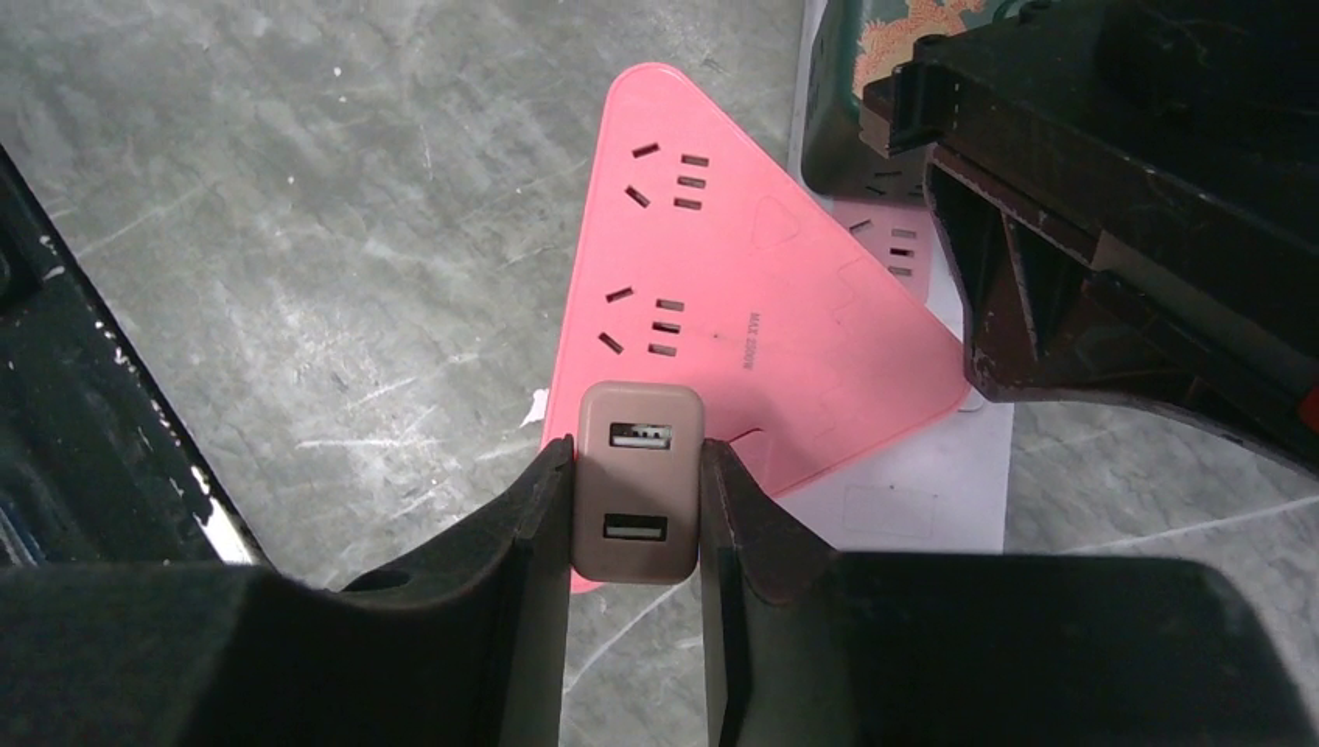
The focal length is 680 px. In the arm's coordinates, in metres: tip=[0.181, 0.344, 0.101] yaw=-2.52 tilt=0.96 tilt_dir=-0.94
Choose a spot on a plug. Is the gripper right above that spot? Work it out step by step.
Plug: at (643, 419)
Going straight down, the gripper lands at: (645, 455)
Error right in the picture ≈ 0.000 m
Error up in the picture ≈ 0.009 m
Picture right, in the arm's axes = (cos(yaw), sin(yaw)) = (cos(-2.52), sin(-2.52)) = (-0.813, -0.582)
Picture up, in the arm's axes = (-sin(yaw), cos(yaw)) = (0.582, -0.813)
Move = error right × picture right + error up × picture up = 0.000 × (-0.813, -0.582) + 0.009 × (0.582, -0.813) = (0.005, -0.007) m
New position = tip + move = (0.181, 0.344) + (0.005, -0.007) = (0.186, 0.337) m
Distance to move = √(0.005² + (-0.007)²) = 0.009 m
Lined up (within 0.02 m)? 0.009 < 0.02, so yes
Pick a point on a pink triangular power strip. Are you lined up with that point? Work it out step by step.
Pink triangular power strip: at (734, 302)
Going straight down, the gripper lands at: (645, 455)
Error right in the picture ≈ 0.023 m
Error up in the picture ≈ 0.040 m
Picture right, in the arm's axes = (cos(yaw), sin(yaw)) = (cos(-2.52), sin(-2.52)) = (-0.813, -0.582)
Picture up, in the arm's axes = (-sin(yaw), cos(yaw)) = (0.582, -0.813)
Move = error right × picture right + error up × picture up = 0.023 × (-0.813, -0.582) + 0.040 × (0.582, -0.813) = (0.005, -0.046) m
New position = tip + move = (0.181, 0.344) + (0.005, -0.046) = (0.186, 0.298) m
Distance to move = √(0.005² + (-0.046)²) = 0.046 m
Lined up (within 0.02 m)? 0.046 ≥ 0.02, so no
